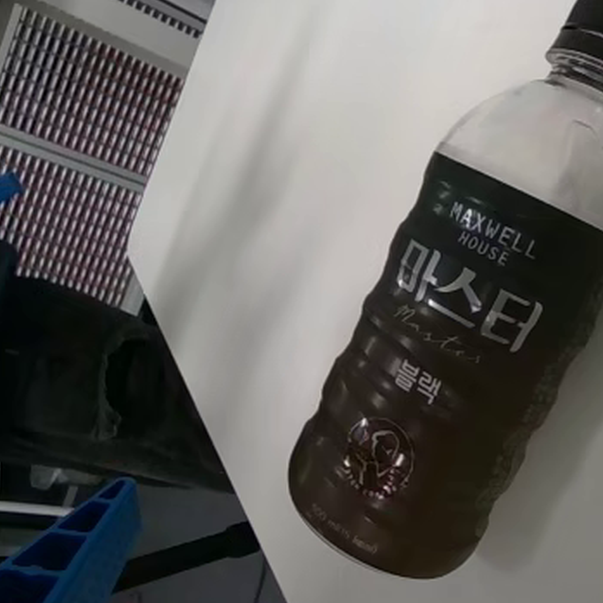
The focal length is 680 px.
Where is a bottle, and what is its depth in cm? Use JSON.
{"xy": [512, 246], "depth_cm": 18.4}
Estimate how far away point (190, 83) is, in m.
0.82
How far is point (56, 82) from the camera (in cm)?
298.2
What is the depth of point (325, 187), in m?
0.43
